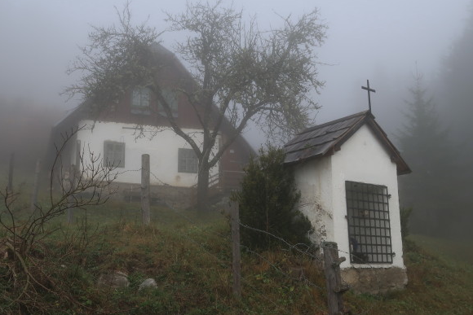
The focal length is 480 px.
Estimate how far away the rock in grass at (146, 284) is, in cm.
814.8
